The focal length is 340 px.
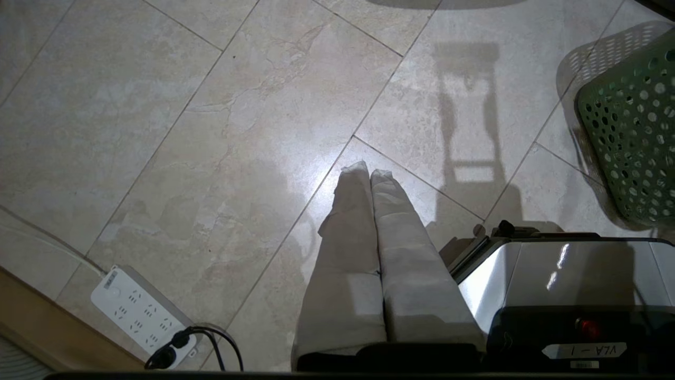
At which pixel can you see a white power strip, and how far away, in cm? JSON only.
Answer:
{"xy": [140, 311], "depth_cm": 68.2}

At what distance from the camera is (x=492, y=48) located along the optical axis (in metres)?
0.740

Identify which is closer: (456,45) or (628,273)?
(628,273)

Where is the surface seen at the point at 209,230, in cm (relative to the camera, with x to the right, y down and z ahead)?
(-26.3, 8.5, 71.5)

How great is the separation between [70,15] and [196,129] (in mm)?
369

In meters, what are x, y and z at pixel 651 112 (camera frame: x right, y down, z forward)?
(0.511, -0.124, 0.544)

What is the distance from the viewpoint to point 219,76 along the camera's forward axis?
733mm

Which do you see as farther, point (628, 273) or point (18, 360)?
point (18, 360)

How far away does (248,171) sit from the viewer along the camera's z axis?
0.722 m

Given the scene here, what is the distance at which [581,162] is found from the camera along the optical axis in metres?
0.725

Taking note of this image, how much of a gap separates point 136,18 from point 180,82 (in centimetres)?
17.2

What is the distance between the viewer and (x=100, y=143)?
72.5 cm

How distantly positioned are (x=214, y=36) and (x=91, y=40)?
265 millimetres

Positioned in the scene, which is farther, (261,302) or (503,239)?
(261,302)

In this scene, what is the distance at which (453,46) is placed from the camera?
74.0 cm

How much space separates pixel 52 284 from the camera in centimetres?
71.8

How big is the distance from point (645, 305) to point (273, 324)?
0.619 m

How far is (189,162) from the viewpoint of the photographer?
2.370 ft
